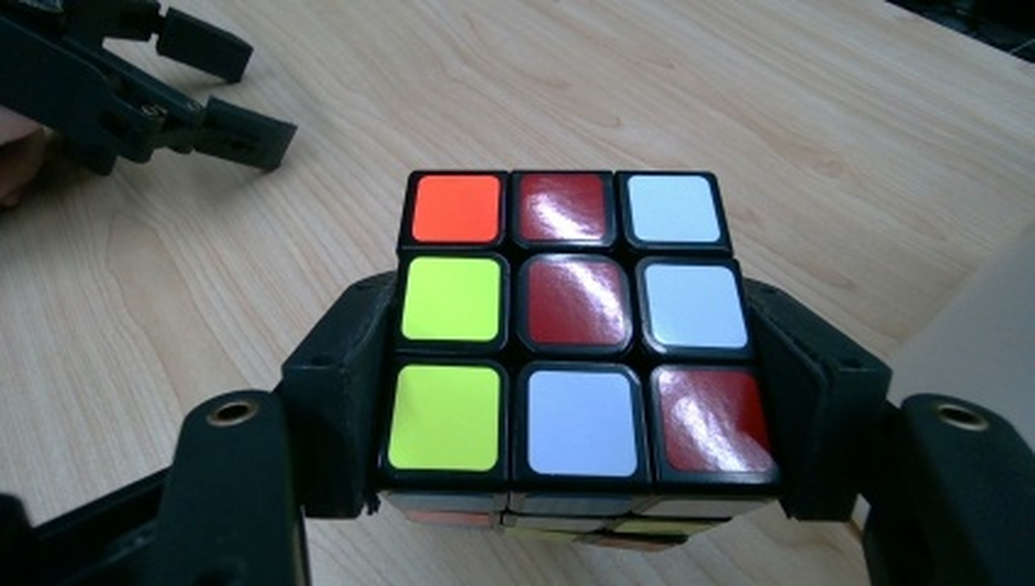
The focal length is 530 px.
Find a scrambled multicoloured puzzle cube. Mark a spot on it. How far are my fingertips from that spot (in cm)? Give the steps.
Where the fingertips would meet: pixel (558, 323), depth ≈ 11.2 cm
Scrambled multicoloured puzzle cube: pixel (572, 426), depth ≈ 7.9 cm
Ahead = object depth - fingertip depth = 7.9 - 11.2 = -3.3 cm
Right of the fingertips ≈ -0.1 cm
Down from the fingertips ≈ 1.3 cm
Total distance = √(ahead² + right² + down²) = √((-3.3)² + (-0.1)² + 1.3²) = 3.5 cm
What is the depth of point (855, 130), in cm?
27.7
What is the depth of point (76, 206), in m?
0.24
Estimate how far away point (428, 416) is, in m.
0.08
